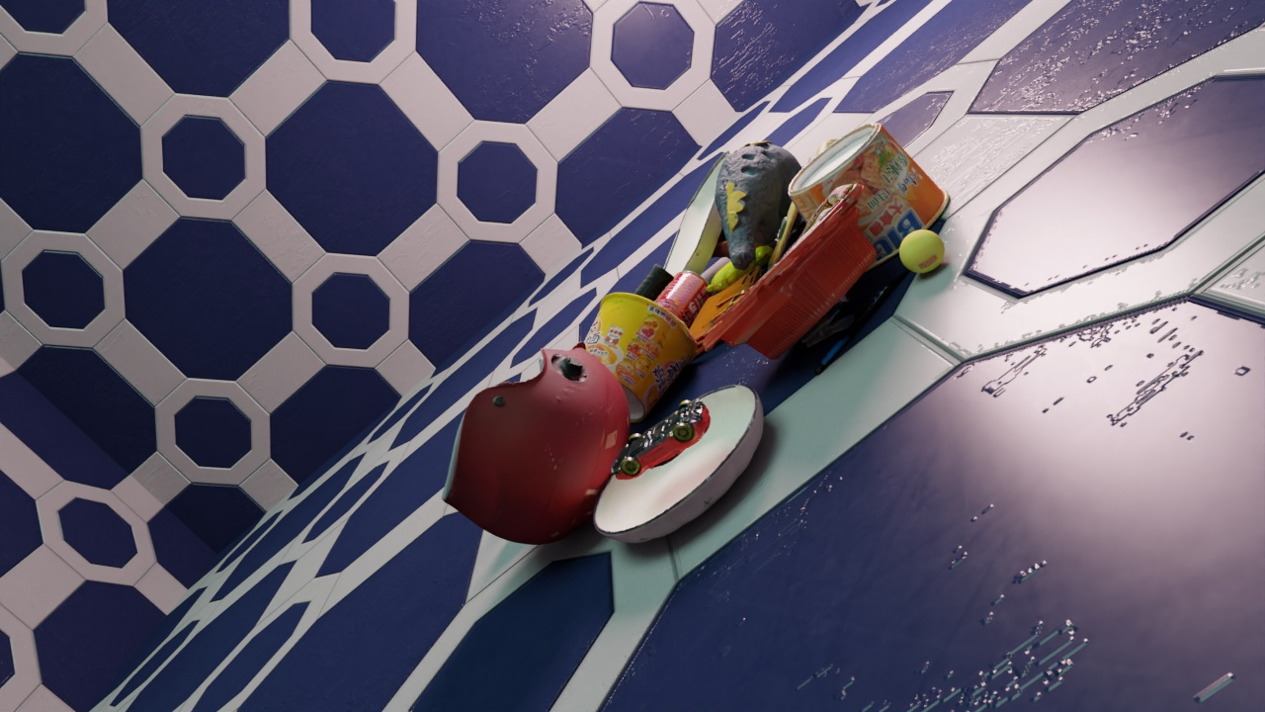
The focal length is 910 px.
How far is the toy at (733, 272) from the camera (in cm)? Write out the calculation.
Opposite edges: (707, 288), (773, 248)
Actual size ≈ 10.7 cm
Size in pixels = √((773 − 707)² + (288 − 248)²) = 77 px
Distance = focal length × actual size / size in pixels = 910 × 10.7 / 77 = 126.5 cm
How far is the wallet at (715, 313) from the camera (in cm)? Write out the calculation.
Opposite edges: (753, 267), (698, 353)
Actual size ≈ 13.1 cm
Size in pixels = √((753 − 698)² + (353 − 267)²) = 102 px
Distance = focal length × actual size / size in pixels = 910 × 13.1 / 102 = 116.9 cm
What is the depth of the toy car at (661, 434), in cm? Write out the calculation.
Opposite edges: (612, 473), (708, 409)
Actual size ≈ 10.4 cm
Size in pixels = √((708 − 612)² + (473 − 409)²) = 115 px
Distance = focal length × actual size / size in pixels = 910 × 10.4 / 115 = 82.3 cm
